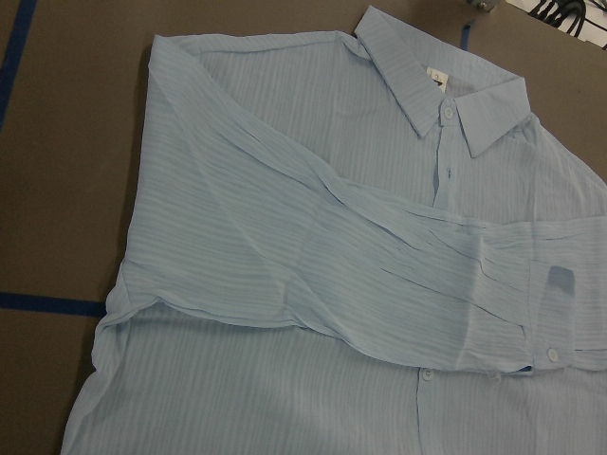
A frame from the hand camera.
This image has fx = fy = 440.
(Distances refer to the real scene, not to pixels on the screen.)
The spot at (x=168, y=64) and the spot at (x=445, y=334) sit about 32.7 centimeters from each other.
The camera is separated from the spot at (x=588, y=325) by 46.9 centimeters.
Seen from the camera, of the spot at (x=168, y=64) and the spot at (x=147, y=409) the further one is the spot at (x=168, y=64).
